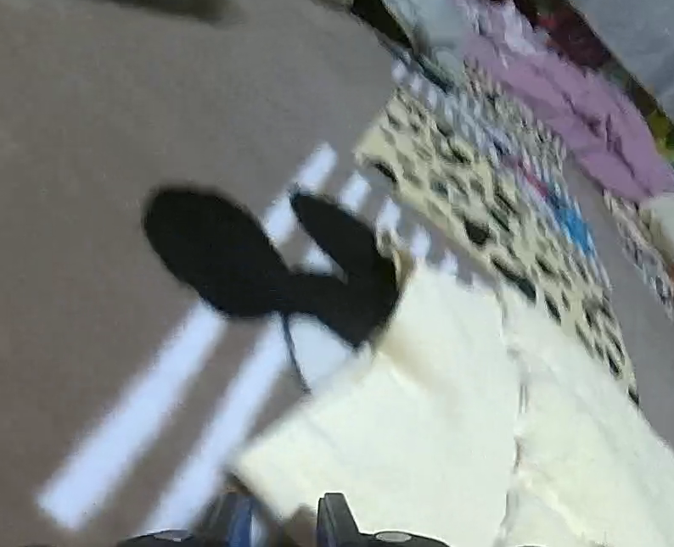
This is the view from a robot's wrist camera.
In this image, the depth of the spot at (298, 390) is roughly 20.5 cm.
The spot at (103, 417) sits 14.9 cm from the camera.
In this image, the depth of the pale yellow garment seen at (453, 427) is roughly 23.0 cm.
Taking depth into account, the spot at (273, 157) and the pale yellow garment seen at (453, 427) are 16.1 cm apart.
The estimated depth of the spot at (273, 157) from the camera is 31.4 cm.
